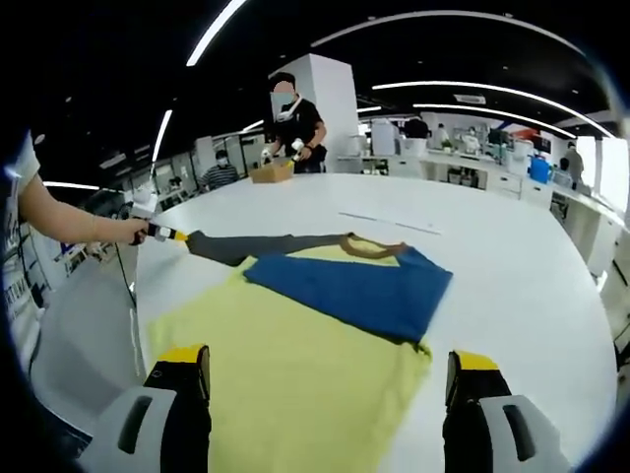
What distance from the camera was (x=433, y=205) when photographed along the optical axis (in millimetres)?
586

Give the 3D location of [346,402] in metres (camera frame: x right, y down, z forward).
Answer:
(0.019, 0.137, 0.158)

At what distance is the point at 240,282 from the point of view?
0.347m

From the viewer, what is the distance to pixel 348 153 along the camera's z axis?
256.3 centimetres

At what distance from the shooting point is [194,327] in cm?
25.5

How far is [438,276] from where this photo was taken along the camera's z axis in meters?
0.287

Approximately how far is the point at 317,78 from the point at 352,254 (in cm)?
303.8

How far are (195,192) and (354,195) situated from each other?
561.2 centimetres

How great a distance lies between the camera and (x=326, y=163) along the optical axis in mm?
2659

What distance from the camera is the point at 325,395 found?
16.7cm

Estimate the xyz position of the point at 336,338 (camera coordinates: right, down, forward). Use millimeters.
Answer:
(12, 97, 228)

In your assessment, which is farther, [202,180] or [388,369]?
[202,180]

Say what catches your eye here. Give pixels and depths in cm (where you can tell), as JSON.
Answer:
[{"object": "yellow garment", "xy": [295, 379], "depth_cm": 18.5}, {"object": "white table", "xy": [512, 286]}]

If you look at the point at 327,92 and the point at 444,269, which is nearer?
the point at 444,269

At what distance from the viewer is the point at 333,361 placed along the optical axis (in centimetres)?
20.2

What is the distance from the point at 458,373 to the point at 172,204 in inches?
227.90

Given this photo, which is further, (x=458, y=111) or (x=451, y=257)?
(x=458, y=111)

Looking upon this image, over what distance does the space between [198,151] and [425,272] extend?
6.212m
